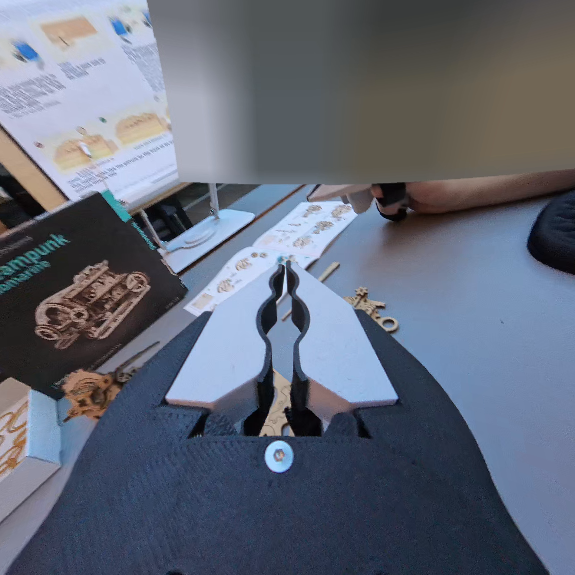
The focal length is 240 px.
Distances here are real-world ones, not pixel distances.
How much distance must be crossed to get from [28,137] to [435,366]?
526 millimetres

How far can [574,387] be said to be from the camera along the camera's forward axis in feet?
0.484

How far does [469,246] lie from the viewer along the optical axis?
259 mm

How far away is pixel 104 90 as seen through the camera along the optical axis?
0.348 meters

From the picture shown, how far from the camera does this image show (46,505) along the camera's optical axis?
0.664 ft

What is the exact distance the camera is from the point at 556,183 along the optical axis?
263 millimetres

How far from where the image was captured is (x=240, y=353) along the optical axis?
0.256 ft

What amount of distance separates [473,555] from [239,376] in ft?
0.184

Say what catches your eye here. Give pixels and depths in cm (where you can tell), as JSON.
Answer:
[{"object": "white tray", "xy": [24, 436]}, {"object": "black kit box", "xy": [75, 295], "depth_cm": 27.7}]

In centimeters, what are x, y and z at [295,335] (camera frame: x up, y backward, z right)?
(-5.0, -24.7, 0.9)

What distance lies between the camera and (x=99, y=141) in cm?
34.8

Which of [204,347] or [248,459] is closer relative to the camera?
[248,459]

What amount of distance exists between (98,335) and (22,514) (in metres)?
0.165

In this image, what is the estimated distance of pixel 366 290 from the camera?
0.239 metres

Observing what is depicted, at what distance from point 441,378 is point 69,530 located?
200 millimetres

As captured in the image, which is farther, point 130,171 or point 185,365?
point 130,171

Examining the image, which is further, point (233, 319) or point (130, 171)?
point (130, 171)

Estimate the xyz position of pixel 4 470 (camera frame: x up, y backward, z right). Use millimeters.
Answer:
(-183, -242, -282)
